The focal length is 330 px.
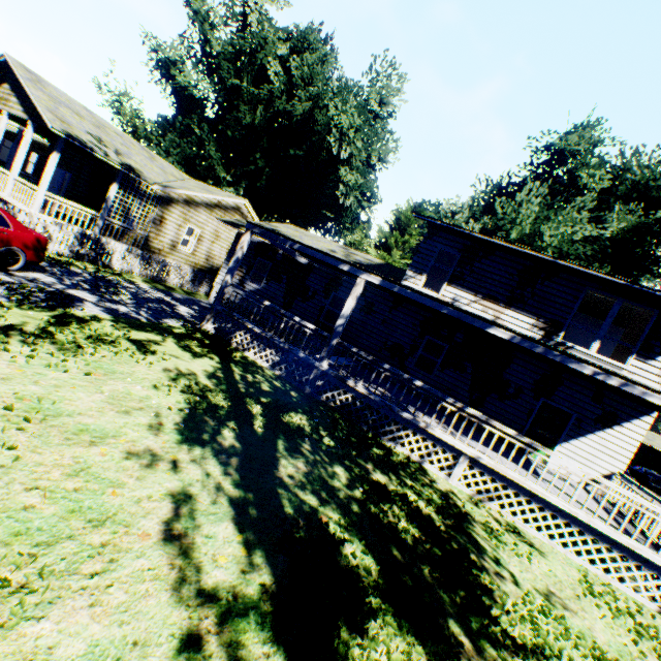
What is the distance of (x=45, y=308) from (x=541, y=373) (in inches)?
628

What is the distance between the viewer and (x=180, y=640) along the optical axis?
2.77m

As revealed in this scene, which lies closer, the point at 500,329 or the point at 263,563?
the point at 263,563

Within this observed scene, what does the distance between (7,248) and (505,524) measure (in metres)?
14.7

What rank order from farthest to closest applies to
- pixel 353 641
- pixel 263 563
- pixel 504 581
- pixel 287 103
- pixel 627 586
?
pixel 287 103, pixel 627 586, pixel 504 581, pixel 263 563, pixel 353 641

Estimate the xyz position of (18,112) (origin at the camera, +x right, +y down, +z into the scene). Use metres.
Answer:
(-14.00, -9.78, 14.80)

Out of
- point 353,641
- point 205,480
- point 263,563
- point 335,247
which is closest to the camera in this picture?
point 353,641

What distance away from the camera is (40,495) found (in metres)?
3.42

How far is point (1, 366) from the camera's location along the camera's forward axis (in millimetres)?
5117

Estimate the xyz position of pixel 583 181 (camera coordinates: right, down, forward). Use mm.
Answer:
(21788, -12877, 28516)

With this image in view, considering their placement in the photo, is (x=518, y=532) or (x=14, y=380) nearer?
(x=14, y=380)

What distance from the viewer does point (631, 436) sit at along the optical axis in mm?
11648

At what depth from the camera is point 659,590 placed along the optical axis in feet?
25.8

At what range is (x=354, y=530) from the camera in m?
5.23

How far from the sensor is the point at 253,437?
658cm

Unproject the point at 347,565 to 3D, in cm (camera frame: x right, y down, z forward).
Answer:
(23, 315, 443)

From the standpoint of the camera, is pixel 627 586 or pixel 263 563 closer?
pixel 263 563

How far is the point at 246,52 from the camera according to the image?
135ft

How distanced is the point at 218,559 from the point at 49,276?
35.8 ft

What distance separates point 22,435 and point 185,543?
8.03ft

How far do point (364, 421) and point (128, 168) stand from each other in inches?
623

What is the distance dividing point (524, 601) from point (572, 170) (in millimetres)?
34073

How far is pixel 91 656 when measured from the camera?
7.96 ft
